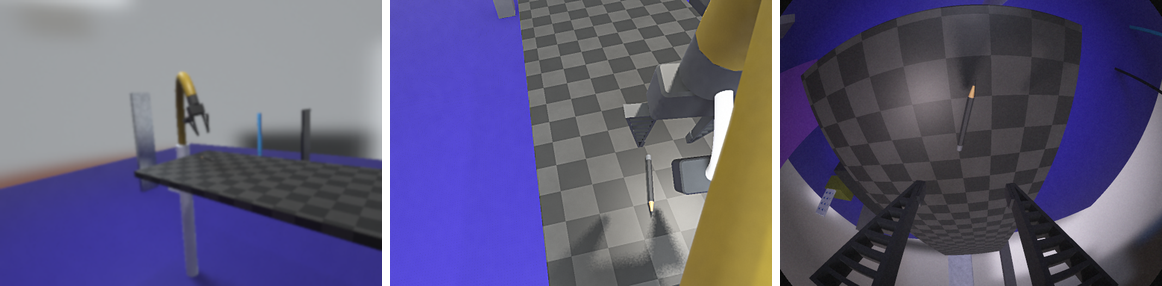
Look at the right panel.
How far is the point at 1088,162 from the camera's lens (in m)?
1.91

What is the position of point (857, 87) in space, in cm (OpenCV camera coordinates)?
(-17.8, -8.6, 16.1)

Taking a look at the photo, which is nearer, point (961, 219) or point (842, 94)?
point (842, 94)

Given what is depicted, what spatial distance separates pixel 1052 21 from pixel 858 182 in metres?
0.54

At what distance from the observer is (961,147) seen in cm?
23.7

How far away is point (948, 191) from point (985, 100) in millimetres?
234

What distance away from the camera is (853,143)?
223mm

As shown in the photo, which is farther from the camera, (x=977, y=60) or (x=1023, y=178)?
(x=1023, y=178)

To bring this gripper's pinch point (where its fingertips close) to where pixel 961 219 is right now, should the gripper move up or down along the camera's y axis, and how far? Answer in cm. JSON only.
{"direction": "down", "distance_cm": 23.7}

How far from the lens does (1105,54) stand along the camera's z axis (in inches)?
32.92

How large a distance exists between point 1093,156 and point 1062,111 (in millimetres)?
2538

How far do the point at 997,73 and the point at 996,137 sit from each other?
0.359 feet

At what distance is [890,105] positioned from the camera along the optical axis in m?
0.19

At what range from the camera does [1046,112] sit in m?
0.22

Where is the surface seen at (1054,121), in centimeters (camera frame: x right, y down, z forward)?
(15.4, -3.9, 22.9)

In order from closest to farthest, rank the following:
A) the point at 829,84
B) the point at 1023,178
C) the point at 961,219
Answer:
the point at 829,84 → the point at 1023,178 → the point at 961,219

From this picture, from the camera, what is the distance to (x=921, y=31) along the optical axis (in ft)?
0.43

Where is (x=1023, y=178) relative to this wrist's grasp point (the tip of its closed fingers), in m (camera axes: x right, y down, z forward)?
(0.131, 0.051, 0.217)

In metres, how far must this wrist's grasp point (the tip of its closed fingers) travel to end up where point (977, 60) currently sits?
0.15

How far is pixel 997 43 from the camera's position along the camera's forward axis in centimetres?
15.0

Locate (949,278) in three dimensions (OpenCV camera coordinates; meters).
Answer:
(-0.303, 1.944, 1.364)

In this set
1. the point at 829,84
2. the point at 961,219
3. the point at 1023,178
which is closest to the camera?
the point at 829,84

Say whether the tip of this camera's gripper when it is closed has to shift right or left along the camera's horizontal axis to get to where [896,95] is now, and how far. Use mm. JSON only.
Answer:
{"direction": "left", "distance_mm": 105}

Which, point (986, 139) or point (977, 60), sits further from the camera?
point (986, 139)

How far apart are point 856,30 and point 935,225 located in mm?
1510

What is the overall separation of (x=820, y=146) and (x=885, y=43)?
95.39 inches

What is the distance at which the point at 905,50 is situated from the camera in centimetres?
14.4
